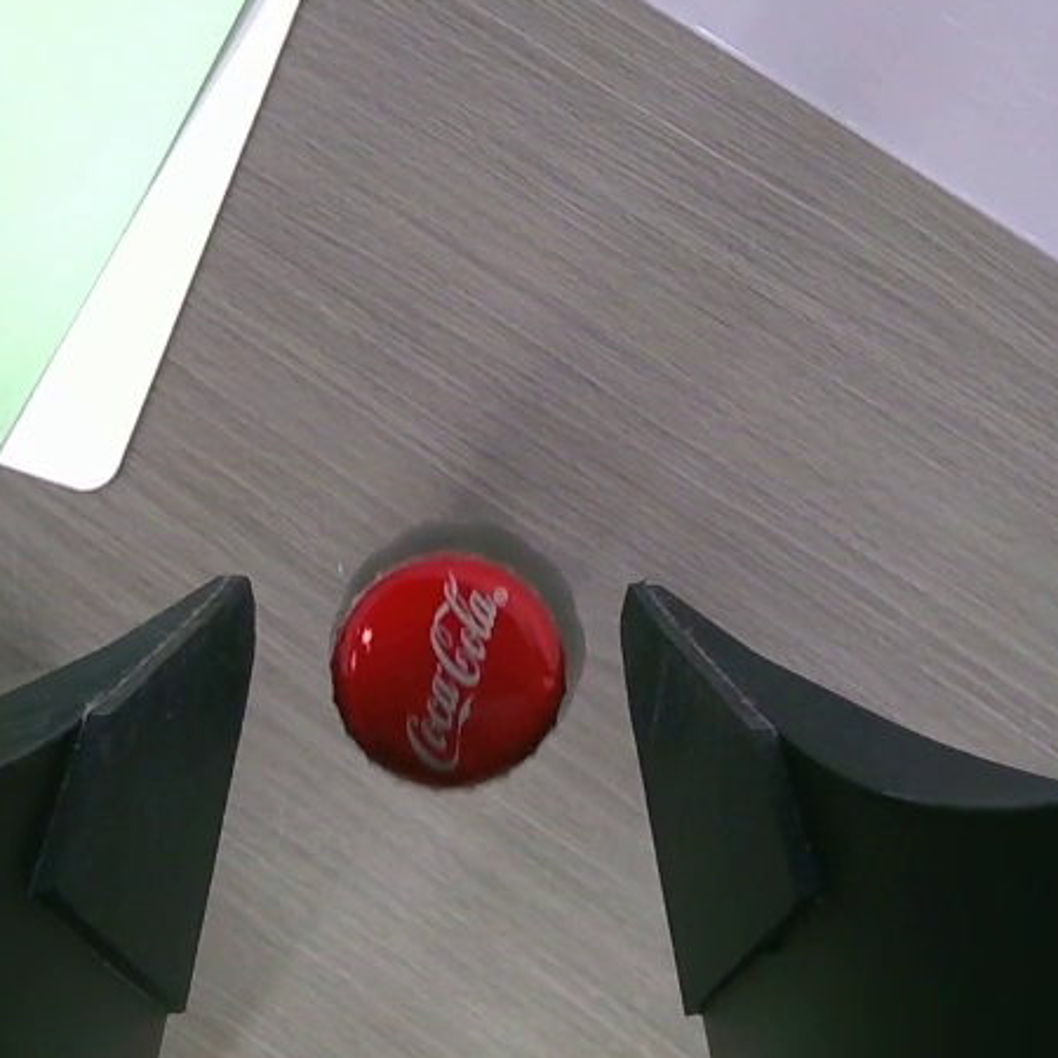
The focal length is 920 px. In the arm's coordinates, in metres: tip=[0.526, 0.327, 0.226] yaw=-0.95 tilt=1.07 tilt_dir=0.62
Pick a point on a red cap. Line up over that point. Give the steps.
Red cap: at (445, 666)
Spot straight below the gripper: (435, 605)
Offset right in the image ≈ 0.002 m
Offset up in the image ≈ -0.010 m
Image right, in the arm's axes = (cos(yaw), sin(yaw)) = (cos(-0.95), sin(-0.95)) = (0.582, -0.813)
Image up, in the arm's axes = (-sin(yaw), cos(yaw)) = (0.813, 0.582)
Move = offset right × image right + offset up × image up = 0.002 × (0.582, -0.813) + (-0.010) × (0.813, 0.582) = (-0.007, -0.007) m
New position = tip + move = (0.526, 0.327) + (-0.007, -0.007) = (0.519, 0.320) m
Length of the move = √((-0.007)² + (-0.007)²) = 0.010 m
Lined up already (within 0.02 m)? 0.010 < 0.02, so yes
